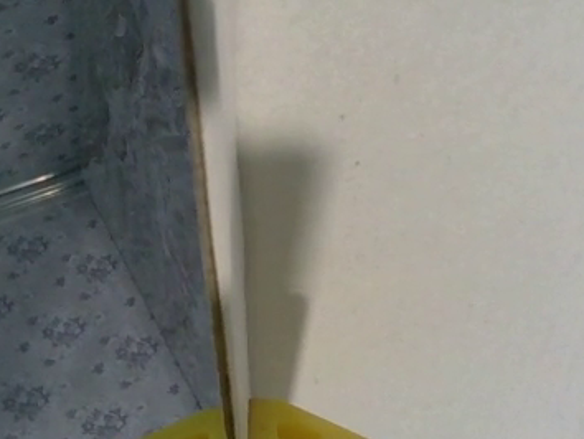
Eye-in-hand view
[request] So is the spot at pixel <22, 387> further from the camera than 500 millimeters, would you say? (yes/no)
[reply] Yes
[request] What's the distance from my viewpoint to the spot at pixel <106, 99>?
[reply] 582 millimeters
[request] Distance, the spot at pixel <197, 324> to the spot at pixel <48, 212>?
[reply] 315 millimeters
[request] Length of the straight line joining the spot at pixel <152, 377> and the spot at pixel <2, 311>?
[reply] 189 millimeters
